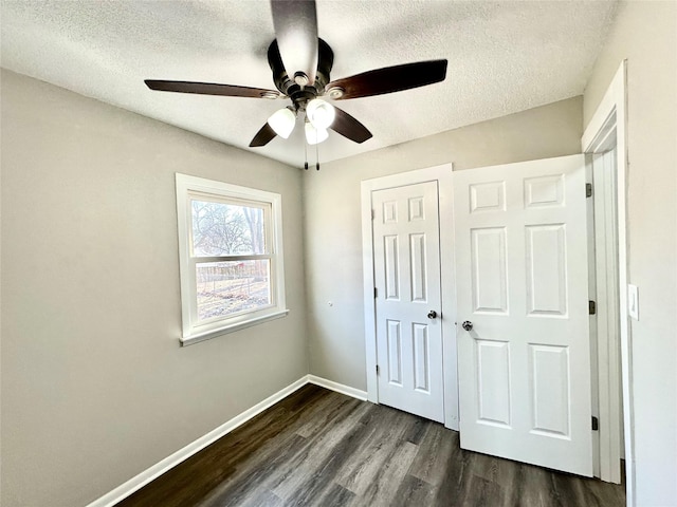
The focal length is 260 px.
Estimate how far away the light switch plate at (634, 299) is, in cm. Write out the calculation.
Edges: (633, 284), (633, 319)
Actual span ≈ 12.7 cm
Span in pixels = 319 − 284 = 35 px
Depth = focal length × actual span / span in pixels = 260 × 12.7 / 35 = 94.3 cm
